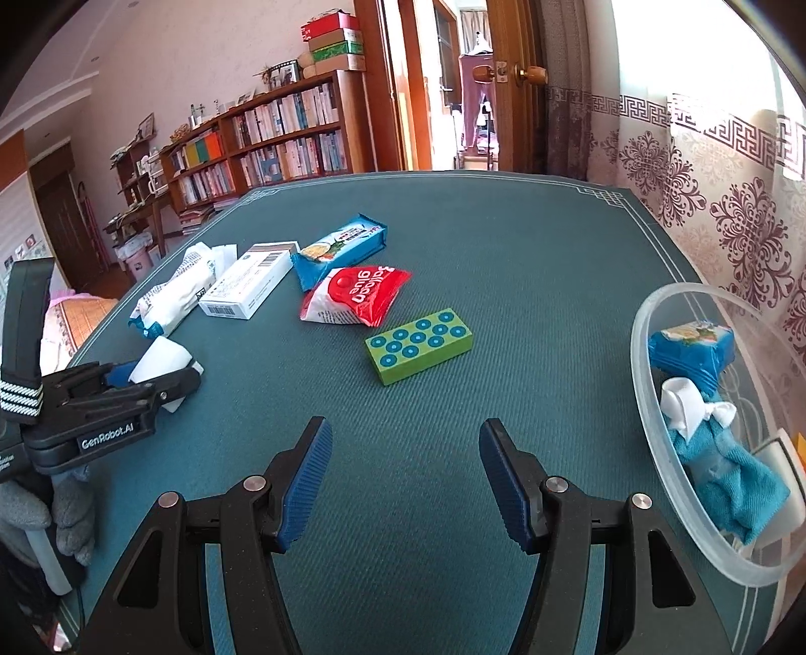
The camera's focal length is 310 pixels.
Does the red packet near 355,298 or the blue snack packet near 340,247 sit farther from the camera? The blue snack packet.
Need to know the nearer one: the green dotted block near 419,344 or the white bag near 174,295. The green dotted block.
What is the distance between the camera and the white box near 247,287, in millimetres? Approx. 247 millimetres.
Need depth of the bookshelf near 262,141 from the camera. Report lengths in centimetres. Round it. Approx. 129 centimetres.
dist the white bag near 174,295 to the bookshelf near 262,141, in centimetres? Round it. Approx. 156 centimetres.
